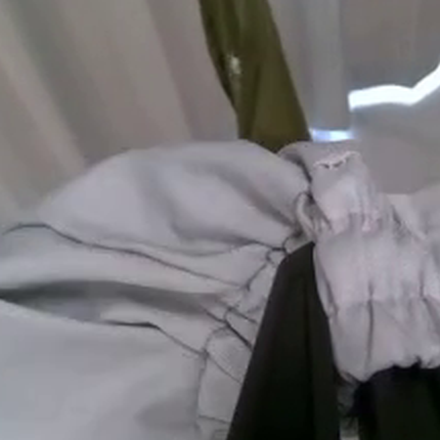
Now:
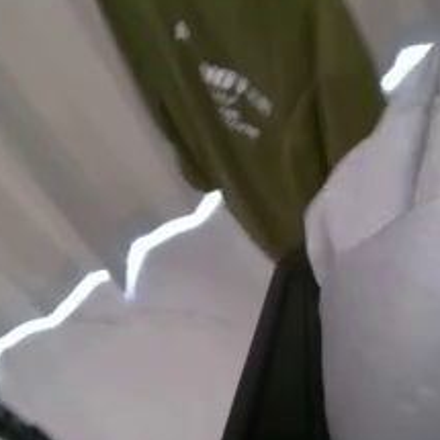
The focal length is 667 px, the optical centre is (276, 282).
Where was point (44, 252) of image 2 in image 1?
[45, 170]
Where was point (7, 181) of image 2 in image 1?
[27, 97]
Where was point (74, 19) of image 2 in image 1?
out of view
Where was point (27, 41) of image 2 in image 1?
out of view
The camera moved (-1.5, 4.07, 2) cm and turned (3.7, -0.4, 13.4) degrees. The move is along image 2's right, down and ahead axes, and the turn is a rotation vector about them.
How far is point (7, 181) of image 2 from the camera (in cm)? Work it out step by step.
In image 1: (27, 97)
Lens distortion: small
With the camera's turn undone = (27, 97) rotated by (-3.7, 0.4, -13.4) degrees = (5, 203)
Shift in y = 203 - 181 = 22 px
Pixels from centre = 203 - 282 = -79 px
Depth = (focal length * move down - pixels from centre * move ahead) / shift = (667 * 4.07 - (-79) * 2) / 22 = (2714.69 - (-158)) / 22 = 2872.69 / 22 = 130.6 cm
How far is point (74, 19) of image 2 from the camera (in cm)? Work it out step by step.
In image 1: out of view, so can't triangulate
Estimated depth ~ 118.6 cm
